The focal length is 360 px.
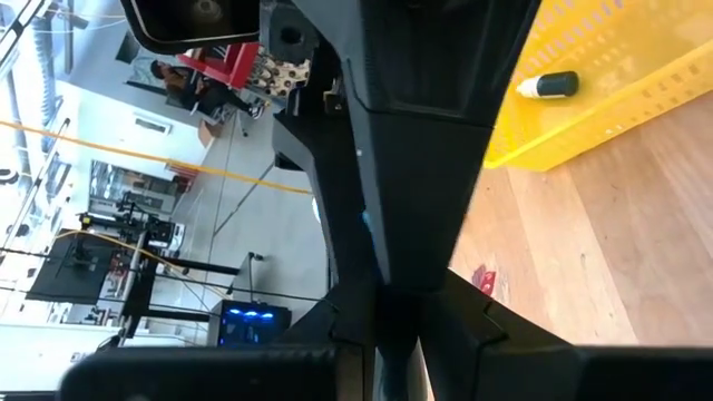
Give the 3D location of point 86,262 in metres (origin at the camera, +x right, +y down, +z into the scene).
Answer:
(-1.816, 0.386, 2.372)

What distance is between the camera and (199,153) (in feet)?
17.859

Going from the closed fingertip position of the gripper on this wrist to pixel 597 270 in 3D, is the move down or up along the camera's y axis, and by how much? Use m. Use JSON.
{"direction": "down", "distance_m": 0.023}

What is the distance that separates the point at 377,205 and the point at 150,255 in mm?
3026

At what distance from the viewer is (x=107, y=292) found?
2.402 metres

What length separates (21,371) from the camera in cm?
303.2

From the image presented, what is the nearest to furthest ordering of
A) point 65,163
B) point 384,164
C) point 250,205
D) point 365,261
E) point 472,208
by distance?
point 384,164 → point 365,261 → point 472,208 → point 250,205 → point 65,163

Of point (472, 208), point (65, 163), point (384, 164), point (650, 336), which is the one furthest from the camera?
point (65, 163)

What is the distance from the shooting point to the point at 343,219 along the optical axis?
107 mm

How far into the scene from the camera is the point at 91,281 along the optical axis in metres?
2.343

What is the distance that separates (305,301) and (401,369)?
2.354 metres

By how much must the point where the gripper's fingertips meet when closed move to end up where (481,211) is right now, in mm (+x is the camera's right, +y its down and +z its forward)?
(98, -13, 209)

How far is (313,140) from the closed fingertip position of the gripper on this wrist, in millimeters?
50

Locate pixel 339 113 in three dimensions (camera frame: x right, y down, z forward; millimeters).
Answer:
(-8, -35, 138)

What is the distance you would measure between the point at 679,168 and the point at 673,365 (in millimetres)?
234

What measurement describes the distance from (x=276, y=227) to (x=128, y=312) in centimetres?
122.1

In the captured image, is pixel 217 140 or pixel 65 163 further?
pixel 217 140

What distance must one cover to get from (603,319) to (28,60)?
215.90 inches

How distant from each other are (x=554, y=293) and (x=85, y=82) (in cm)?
577.8

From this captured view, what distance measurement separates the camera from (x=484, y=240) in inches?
12.13

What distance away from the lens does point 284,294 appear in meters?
2.633

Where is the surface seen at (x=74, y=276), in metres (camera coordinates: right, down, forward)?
(-1.832, 0.466, 2.290)

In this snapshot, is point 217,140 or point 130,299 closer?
point 130,299

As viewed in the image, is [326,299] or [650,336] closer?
[326,299]

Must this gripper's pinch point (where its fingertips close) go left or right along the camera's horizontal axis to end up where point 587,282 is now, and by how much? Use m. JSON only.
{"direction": "right", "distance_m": 0.138}

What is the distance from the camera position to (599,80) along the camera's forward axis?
0.257 m

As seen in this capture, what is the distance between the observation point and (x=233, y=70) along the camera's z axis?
404mm
